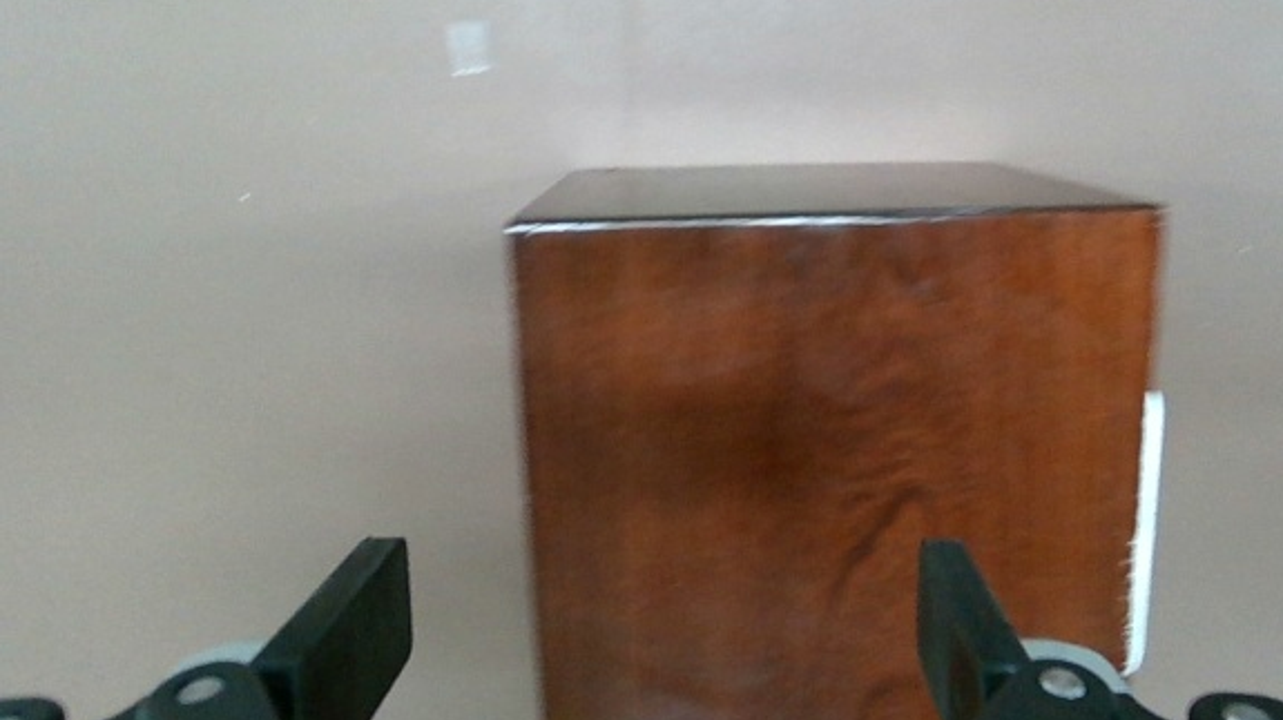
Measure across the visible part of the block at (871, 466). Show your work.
Actual span: about 25.0 cm
Edges: (527, 466), (1136, 466)
Span in the image = 1136 - 527 = 609 px
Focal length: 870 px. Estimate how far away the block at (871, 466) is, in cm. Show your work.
Distance from the camera = focal length * actual span / span in the image = 870 * 25.0 / 609 = 35.7 cm
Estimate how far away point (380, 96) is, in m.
0.519
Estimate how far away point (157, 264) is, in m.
0.528
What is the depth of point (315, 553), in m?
0.565
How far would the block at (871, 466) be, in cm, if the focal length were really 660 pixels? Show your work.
Distance from the camera = focal length * actual span / span in the image = 660 * 25.0 / 609 = 27.1 cm
